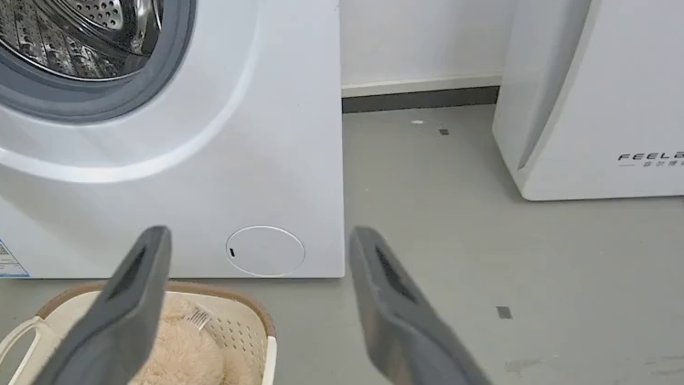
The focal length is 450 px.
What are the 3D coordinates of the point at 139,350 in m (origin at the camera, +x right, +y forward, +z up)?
(-0.039, 0.081, -0.031)

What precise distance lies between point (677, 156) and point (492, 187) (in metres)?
0.256

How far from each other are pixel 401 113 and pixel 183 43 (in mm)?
698

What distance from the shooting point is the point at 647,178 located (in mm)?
788

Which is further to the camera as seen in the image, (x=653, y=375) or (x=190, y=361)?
(x=653, y=375)

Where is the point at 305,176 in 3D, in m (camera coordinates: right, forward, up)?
(-0.044, 0.547, 0.020)

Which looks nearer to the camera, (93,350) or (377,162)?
(93,350)

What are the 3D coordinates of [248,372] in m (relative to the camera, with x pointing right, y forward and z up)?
(-0.114, 0.538, -0.223)

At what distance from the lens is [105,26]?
30.80 inches

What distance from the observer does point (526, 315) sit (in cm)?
66.8

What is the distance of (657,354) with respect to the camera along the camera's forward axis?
0.622m

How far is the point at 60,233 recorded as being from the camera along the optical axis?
0.603 m

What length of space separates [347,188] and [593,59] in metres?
0.421

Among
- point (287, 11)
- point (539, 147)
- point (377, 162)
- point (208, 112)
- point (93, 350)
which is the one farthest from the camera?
point (377, 162)

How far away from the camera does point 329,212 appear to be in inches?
23.12

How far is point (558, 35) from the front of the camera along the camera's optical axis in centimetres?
67.0

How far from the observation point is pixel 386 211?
0.836 meters

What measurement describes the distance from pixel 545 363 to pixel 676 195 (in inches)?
16.44

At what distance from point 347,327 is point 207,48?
0.419 m

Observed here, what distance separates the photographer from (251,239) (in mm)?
618

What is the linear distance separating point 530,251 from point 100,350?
0.764 metres

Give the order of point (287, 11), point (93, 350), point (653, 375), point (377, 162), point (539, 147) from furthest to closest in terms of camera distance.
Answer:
point (377, 162)
point (539, 147)
point (653, 375)
point (287, 11)
point (93, 350)

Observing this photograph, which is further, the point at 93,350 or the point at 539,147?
the point at 539,147
